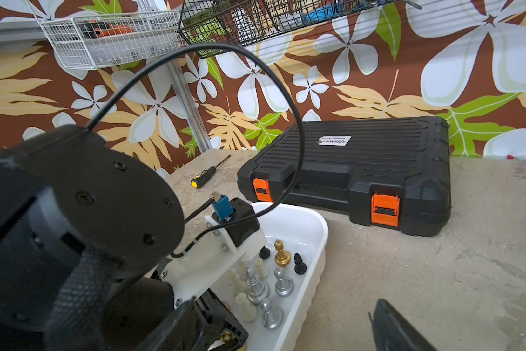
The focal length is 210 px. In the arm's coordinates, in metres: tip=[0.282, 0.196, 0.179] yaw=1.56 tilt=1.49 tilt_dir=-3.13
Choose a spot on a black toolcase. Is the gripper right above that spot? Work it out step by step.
Black toolcase: pixel (380, 176)
Going straight down, the gripper lands: below the image
Error right in the image ≈ 0.126 m
Error up in the image ≈ 0.226 m
Image right, in the arm's axes = (cos(yaw), sin(yaw)) = (cos(1.56), sin(1.56)) = (0.011, 1.000)
Image up, in the arm's axes = (-sin(yaw), cos(yaw)) = (-1.000, 0.011)
Move = error right × image right + error up × image up = 0.126 × (0.011, 1.000) + 0.226 × (-1.000, 0.011) = (-0.225, 0.128) m
Goal = tip + move = (0.282, 0.196) + (-0.225, 0.128) = (0.057, 0.324) m
Distance to move = √((-0.225)² + 0.128²) = 0.259 m
Lined up (within 0.02 m)? 0.259 ≥ 0.02, so no
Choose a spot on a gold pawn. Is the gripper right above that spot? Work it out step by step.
Gold pawn: pixel (282, 257)
Going straight down, the gripper lands: below the image
Error right in the image ≈ -0.036 m
Error up in the image ≈ 0.170 m
Image right, in the arm's axes = (cos(yaw), sin(yaw)) = (cos(1.56), sin(1.56)) = (0.011, 1.000)
Image up, in the arm's axes = (-sin(yaw), cos(yaw)) = (-1.000, 0.011)
Move = error right × image right + error up × image up = -0.036 × (0.011, 1.000) + 0.170 × (-1.000, 0.011) = (-0.170, -0.034) m
Goal = tip + move = (0.282, 0.196) + (-0.170, -0.034) = (0.112, 0.162) m
Distance to move = √((-0.170)² + (-0.034)²) = 0.173 m
Lined up (within 0.02 m)? 0.173 ≥ 0.02, so no
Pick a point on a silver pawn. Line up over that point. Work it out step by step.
Silver pawn: pixel (285, 286)
Going straight down, the gripper lands: below the image
Error right in the image ≈ -0.033 m
Error up in the image ≈ 0.126 m
Image right, in the arm's axes = (cos(yaw), sin(yaw)) = (cos(1.56), sin(1.56)) = (0.011, 1.000)
Image up, in the arm's axes = (-sin(yaw), cos(yaw)) = (-1.000, 0.011)
Move = error right × image right + error up × image up = -0.033 × (0.011, 1.000) + 0.126 × (-1.000, 0.011) = (-0.126, -0.032) m
Goal = tip + move = (0.282, 0.196) + (-0.126, -0.032) = (0.156, 0.164) m
Distance to move = √((-0.126)² + (-0.032)²) = 0.130 m
Already lined up (within 0.02 m)? 0.130 ≥ 0.02, so no
